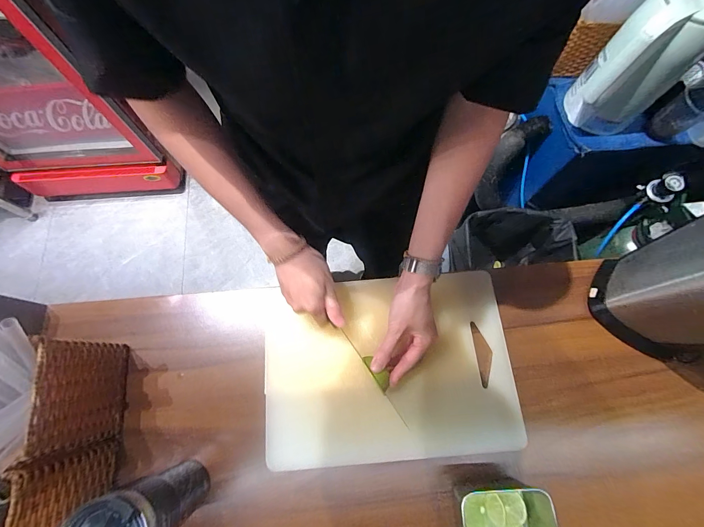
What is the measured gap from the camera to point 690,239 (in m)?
0.37

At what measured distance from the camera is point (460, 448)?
0.43 m

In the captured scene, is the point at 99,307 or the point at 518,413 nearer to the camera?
the point at 518,413

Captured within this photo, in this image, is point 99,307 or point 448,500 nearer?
point 448,500

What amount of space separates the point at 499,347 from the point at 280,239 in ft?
1.14

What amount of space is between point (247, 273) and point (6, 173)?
98.8 centimetres

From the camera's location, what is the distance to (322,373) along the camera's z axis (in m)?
0.46

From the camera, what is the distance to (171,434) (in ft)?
1.44

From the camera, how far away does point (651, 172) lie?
0.81m

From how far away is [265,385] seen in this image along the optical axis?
1.478 feet

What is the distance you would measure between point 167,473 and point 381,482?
261mm

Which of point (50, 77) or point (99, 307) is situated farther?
point (50, 77)

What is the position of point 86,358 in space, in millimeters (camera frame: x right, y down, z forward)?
(-323, 116, 389)

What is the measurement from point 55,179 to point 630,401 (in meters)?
1.94

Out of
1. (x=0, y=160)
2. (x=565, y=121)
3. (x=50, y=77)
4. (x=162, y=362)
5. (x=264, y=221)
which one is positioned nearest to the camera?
(x=264, y=221)

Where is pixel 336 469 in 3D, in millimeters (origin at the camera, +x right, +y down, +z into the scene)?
(-21, 272, 423)

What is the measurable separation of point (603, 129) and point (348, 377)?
818mm

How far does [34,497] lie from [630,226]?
116.7 centimetres

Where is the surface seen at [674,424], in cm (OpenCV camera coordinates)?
(44.1, 22.0, 43.8)

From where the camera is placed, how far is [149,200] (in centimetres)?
141.3

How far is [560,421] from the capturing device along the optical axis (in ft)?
1.46

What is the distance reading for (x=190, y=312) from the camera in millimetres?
481

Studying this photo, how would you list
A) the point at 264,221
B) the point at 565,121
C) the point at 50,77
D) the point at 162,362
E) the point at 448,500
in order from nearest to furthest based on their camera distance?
the point at 264,221, the point at 448,500, the point at 162,362, the point at 565,121, the point at 50,77
